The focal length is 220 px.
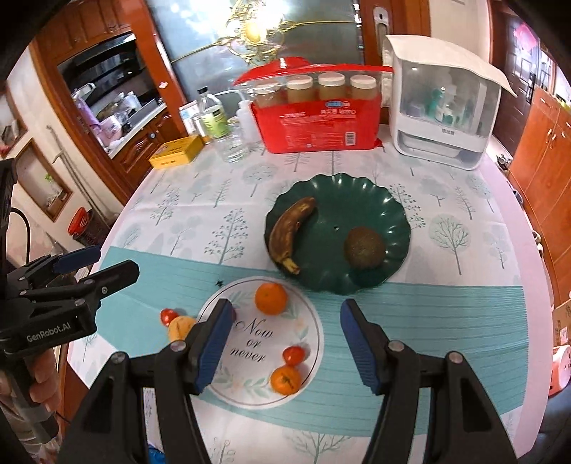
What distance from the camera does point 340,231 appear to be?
1.161 ft

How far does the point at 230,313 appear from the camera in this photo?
105mm

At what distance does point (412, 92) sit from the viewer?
316mm

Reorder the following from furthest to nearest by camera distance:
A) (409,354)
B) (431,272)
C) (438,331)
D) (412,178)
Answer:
1. (412,178)
2. (431,272)
3. (438,331)
4. (409,354)

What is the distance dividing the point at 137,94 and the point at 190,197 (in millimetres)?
1826

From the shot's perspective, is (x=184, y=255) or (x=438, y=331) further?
(x=184, y=255)

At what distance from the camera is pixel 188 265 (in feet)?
1.259

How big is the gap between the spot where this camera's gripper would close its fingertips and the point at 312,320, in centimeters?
18.1

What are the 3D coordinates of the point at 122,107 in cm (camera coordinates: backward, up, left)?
(-104.2, 104.5, 124.0)

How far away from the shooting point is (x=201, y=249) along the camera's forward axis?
1.305 ft

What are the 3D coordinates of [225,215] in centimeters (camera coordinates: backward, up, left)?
(-43.4, 6.2, 12.5)

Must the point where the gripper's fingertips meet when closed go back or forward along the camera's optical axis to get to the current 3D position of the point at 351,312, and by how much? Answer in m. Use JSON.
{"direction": "back", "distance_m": 0.029}

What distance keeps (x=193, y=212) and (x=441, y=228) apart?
1.689ft

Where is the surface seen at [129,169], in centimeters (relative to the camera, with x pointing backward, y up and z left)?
(-115.2, 52.5, 108.5)

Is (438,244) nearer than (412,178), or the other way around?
(438,244)

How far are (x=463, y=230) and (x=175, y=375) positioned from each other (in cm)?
45.7

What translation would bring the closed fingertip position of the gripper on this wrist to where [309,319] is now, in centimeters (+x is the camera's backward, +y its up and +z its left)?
(-16.4, -6.8, -3.1)

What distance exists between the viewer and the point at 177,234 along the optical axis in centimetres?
43.5

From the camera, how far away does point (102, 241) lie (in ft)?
3.619

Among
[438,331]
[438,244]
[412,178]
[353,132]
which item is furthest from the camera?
[353,132]

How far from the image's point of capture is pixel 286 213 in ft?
1.162

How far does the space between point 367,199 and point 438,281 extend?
0.633ft

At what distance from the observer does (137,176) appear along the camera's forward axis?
4.060 feet

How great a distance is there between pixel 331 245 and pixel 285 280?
0.091 m

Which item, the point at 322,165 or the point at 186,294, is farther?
the point at 322,165

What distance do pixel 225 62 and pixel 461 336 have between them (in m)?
0.872

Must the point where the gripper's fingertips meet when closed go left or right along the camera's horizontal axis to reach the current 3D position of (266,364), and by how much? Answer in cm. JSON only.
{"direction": "left", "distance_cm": 2.9}
